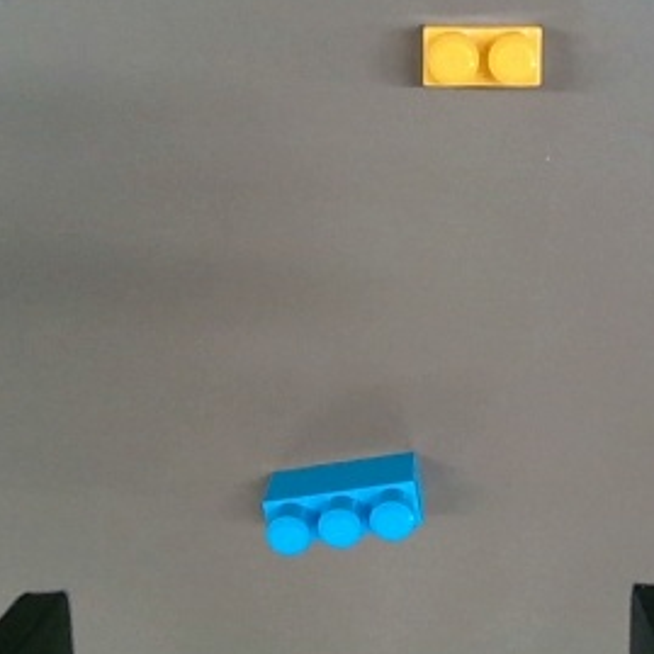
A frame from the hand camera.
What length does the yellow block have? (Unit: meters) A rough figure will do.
About 0.06 metres, I think.
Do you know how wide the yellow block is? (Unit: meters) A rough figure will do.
Something like 0.03 metres.
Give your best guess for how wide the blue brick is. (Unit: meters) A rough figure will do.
Approximately 0.05 metres.
